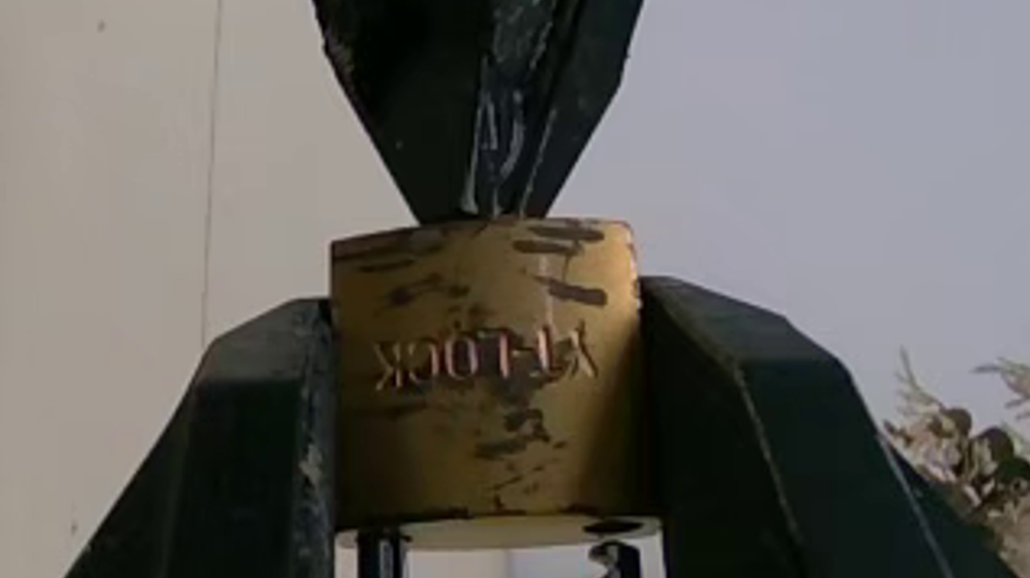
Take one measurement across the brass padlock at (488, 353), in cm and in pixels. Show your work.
Physical span ≈ 2.2 cm
Edges: (485, 223), (494, 521)
Apparent span = √((494 − 485)² + (521 − 223)²) = 298 px
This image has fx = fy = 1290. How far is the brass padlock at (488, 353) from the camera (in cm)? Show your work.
Distance = focal length × physical span / apparent span = 1290 × 2.2 / 298 = 9.5 cm
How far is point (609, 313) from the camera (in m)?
0.096
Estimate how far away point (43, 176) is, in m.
0.304
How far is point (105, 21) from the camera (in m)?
0.351
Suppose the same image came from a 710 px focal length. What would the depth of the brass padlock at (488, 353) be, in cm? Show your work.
Distance = focal length × physical span / apparent span = 710 × 2.2 / 298 = 5.2 cm
